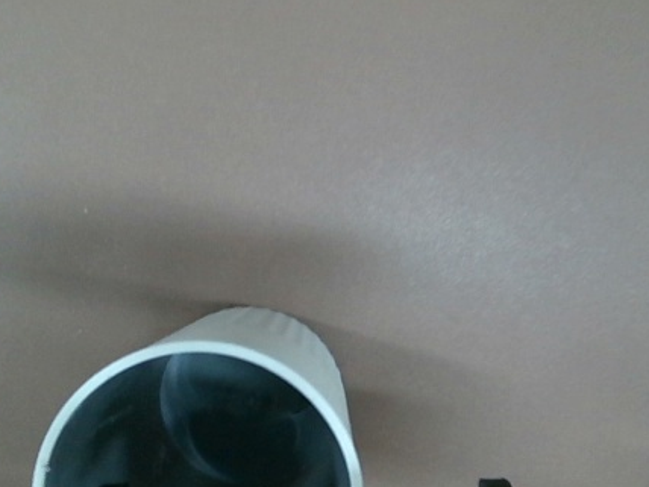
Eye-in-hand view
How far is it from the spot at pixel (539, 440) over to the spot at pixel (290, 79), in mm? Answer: About 171 millimeters.
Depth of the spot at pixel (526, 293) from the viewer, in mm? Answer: About 225 millimeters.
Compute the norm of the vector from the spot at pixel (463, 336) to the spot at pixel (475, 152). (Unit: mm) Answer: About 71 millimeters.
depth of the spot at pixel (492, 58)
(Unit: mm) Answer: About 224 millimeters.
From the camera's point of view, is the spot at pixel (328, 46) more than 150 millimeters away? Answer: Yes.
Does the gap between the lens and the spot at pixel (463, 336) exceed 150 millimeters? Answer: Yes.
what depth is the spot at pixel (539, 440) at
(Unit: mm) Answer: About 226 millimeters.
